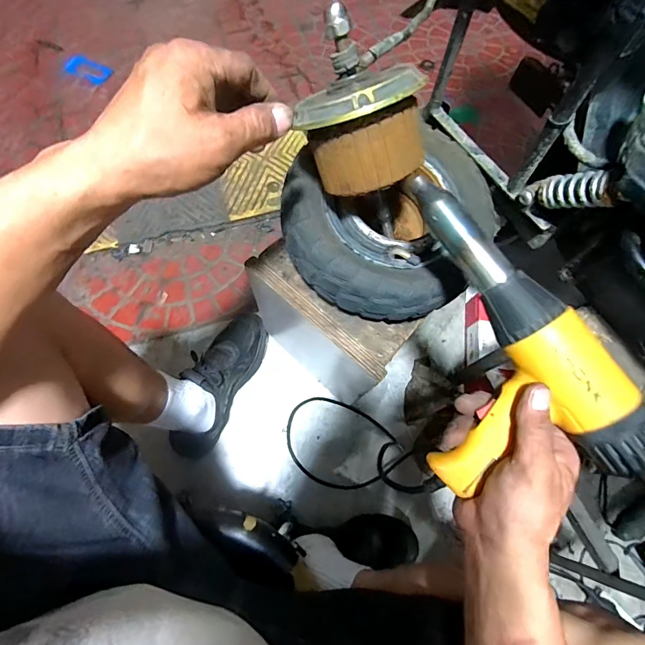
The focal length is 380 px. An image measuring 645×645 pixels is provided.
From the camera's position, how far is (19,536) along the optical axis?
0.30 meters

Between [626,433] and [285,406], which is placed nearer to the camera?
[626,433]

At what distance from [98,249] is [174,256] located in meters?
0.16

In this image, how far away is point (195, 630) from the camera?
30.3 cm

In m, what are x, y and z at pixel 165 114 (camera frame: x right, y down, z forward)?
(-0.093, -0.123, 0.223)

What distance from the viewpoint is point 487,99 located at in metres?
1.06

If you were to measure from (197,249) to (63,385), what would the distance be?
59.4 centimetres

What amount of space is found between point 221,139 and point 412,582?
1.660 feet

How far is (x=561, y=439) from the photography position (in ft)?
0.99

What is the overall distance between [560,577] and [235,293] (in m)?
0.82

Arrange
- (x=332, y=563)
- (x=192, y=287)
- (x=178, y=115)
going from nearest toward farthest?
(x=178, y=115) → (x=332, y=563) → (x=192, y=287)

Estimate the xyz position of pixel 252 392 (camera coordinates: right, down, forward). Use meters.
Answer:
(-0.139, 0.139, 0.749)

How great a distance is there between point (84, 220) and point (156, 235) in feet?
2.28

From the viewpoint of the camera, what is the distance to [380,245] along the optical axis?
407 millimetres

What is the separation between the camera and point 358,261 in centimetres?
38.8

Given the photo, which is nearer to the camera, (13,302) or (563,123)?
(13,302)

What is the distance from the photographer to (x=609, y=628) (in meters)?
0.34

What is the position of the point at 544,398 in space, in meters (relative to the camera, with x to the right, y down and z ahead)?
(0.167, 0.057, 0.284)

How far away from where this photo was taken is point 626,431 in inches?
10.72

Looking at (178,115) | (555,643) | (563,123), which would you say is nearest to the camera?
(178,115)

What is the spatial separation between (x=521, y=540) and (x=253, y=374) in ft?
1.85

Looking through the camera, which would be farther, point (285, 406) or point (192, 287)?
point (192, 287)

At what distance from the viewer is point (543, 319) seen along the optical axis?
0.28 meters
